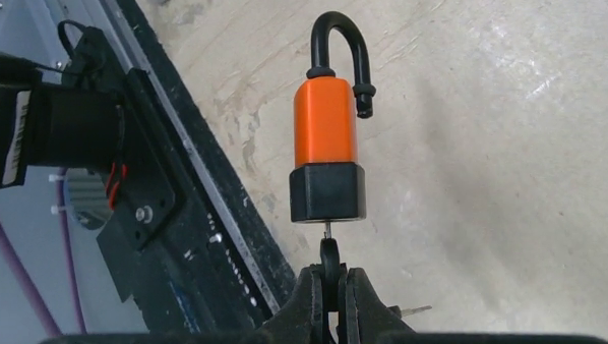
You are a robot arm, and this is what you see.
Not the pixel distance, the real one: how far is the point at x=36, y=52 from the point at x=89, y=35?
12.8 cm
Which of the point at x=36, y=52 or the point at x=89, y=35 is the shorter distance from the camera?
the point at x=89, y=35
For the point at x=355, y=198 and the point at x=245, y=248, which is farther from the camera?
the point at x=245, y=248
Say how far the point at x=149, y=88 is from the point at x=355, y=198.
29.1 cm
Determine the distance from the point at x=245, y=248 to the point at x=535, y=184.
18.6 cm
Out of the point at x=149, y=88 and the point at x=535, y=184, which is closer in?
the point at x=535, y=184
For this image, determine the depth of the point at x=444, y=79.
21.5 cm
